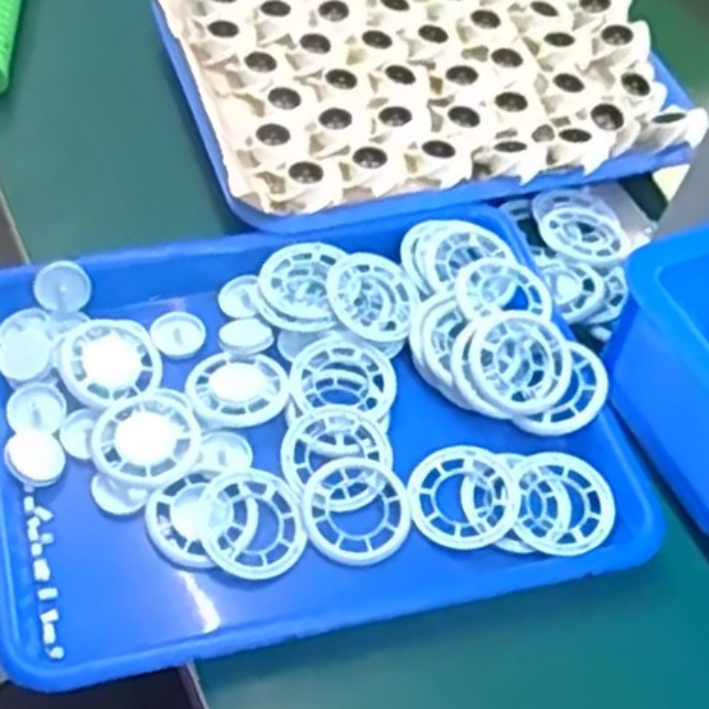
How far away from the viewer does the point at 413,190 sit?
648 mm

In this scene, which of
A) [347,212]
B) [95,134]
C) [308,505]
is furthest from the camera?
[95,134]

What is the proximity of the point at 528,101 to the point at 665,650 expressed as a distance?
0.365 m

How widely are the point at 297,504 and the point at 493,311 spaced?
0.519 ft

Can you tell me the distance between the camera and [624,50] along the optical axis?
0.745 m

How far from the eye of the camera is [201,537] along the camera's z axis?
1.670ft

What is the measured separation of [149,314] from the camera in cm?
60.6

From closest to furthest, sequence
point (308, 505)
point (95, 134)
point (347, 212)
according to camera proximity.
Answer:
point (308, 505), point (347, 212), point (95, 134)

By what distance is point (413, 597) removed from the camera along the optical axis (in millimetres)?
489

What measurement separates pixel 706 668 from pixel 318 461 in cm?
24.0

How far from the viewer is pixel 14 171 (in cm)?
67.9

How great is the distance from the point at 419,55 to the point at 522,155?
11.8 centimetres

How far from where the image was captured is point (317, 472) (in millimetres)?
534

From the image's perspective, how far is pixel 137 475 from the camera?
1.706ft

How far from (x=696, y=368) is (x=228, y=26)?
1.283 ft

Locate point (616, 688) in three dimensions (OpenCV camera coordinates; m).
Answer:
(0.142, 0.182, 0.551)

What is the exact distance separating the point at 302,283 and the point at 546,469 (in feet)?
0.590

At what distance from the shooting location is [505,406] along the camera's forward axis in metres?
0.566

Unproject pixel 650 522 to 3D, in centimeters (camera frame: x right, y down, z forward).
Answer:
(14.9, 8.7, 52.4)

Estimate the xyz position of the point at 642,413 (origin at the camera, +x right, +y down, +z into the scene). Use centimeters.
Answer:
(15.8, 3.4, 57.6)

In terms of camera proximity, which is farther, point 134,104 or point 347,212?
point 134,104

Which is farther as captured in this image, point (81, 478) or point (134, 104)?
point (134, 104)
